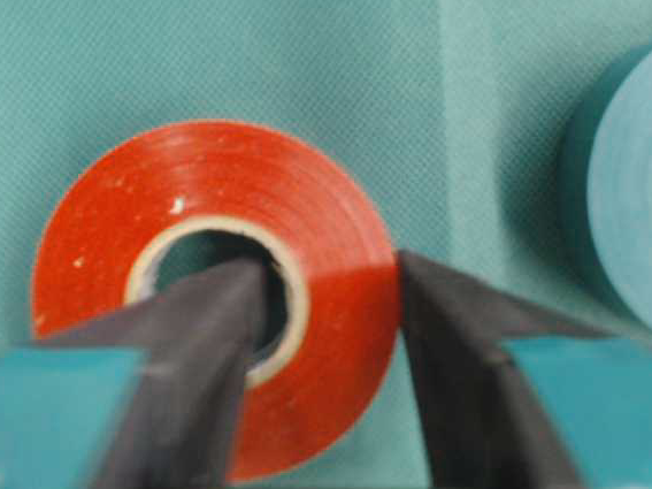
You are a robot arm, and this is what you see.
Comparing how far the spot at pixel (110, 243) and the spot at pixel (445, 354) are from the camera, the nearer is the spot at pixel (445, 354).
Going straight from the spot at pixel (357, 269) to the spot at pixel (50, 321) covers 2.5 in.
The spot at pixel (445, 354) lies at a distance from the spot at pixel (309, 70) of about 2.9 in.
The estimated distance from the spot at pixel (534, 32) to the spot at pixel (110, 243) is 4.1 in.
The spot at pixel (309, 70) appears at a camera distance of 6.4 in.
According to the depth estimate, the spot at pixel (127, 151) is 5.7 in from the camera.
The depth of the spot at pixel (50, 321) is 5.7 in.
